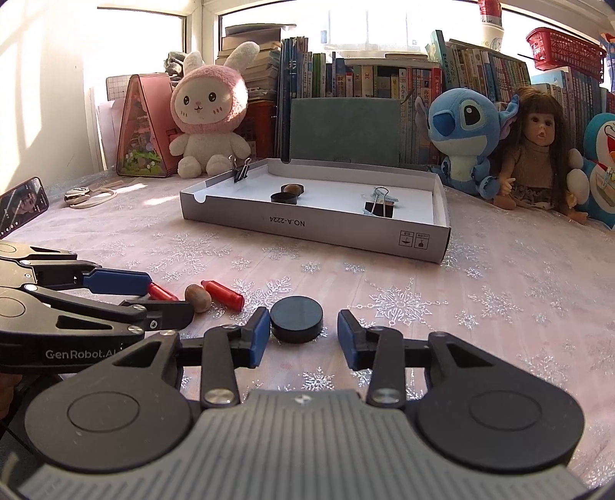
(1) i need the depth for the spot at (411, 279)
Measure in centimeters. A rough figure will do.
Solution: 22 cm
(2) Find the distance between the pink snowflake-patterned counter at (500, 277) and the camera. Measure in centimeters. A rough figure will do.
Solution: 22 cm
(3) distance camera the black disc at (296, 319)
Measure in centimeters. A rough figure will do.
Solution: 16 cm
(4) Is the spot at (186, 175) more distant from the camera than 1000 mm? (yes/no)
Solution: No
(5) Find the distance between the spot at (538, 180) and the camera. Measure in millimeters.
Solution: 372 mm
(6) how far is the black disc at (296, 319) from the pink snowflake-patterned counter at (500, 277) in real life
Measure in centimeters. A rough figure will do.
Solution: 19 cm
